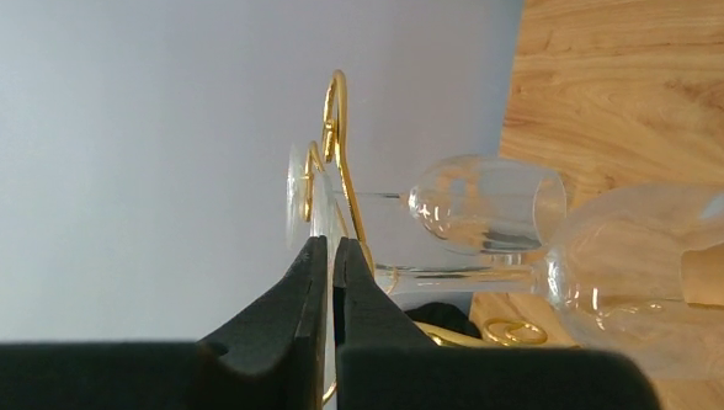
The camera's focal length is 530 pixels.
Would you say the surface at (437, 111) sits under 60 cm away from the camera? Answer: No.
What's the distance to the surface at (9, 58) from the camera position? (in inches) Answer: 29.0 in.
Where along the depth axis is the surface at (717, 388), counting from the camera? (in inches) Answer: 16.7 in.
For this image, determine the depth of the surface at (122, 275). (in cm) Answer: 85.2 cm.
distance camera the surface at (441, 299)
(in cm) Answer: 95.5 cm.
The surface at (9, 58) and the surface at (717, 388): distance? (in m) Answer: 0.917 m.
